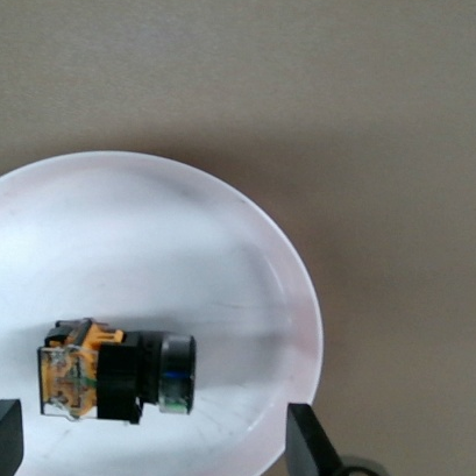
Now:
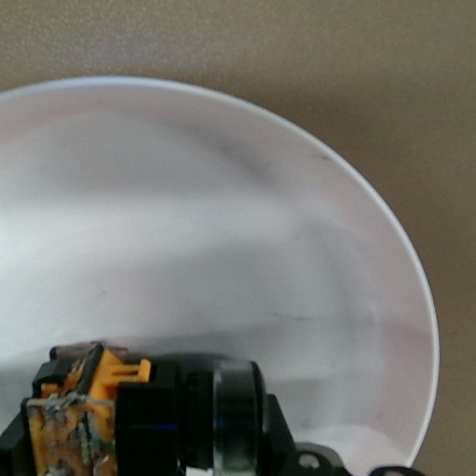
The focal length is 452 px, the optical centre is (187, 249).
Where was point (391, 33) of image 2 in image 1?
[290, 125]
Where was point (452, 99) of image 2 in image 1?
[331, 166]
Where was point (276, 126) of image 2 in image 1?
[214, 182]
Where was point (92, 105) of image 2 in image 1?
[101, 165]
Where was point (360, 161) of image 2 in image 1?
[273, 203]
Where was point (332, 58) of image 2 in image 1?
[253, 139]
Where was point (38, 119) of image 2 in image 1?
[67, 172]
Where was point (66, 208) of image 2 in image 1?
[81, 228]
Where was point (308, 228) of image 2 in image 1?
[239, 246]
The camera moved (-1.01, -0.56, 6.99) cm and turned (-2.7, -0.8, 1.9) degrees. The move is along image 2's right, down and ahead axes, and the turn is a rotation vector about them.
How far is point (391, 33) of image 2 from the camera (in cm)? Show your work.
In image 1: (290, 125)
Lens distortion: small
Without the rotation = (290, 125) rotated by (2.7, 0.8, -1.9) degrees = (294, 98)
Shift in x = 294 − 391 = -97 px
Pixels from centre = 294 − 187 = 107 px
Depth = (focal length × move right − pixels from centre × move ahead) / shift = (452 × (-1.01) − 107 × 6.99) / (-97) = (-456.52 − 747.93) / (-97) = -1204.45 / (-97) = 12.4 cm
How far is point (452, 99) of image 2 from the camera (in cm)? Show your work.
In image 1: (331, 166)
Lens distortion: small
Without the rotation = (331, 166) rotated by (2.7, 0.8, -1.9) degrees = (336, 138)
Shift in x = 336 − 452 = -116 px
Pixels from centre = 336 − 187 = 149 px
Depth = (focal length × move right − pixels from centre × move ahead) / shift = (452 × (-1.01) − 149 × 6.99) / (-116) = (-456.52 − 1041.51) / (-116) = -1498.03 / (-116) = 12.9 cm
